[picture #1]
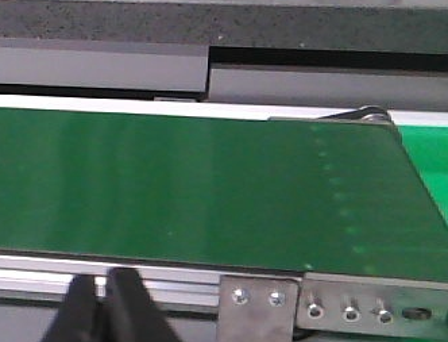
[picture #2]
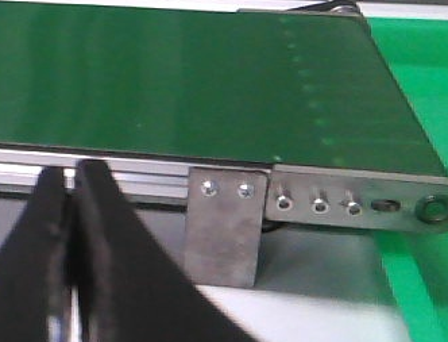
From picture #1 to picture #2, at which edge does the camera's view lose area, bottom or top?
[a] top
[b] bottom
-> a
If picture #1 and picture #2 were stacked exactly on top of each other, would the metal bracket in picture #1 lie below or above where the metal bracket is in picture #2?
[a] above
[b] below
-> b
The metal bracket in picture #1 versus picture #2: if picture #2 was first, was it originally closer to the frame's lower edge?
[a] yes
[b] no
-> b
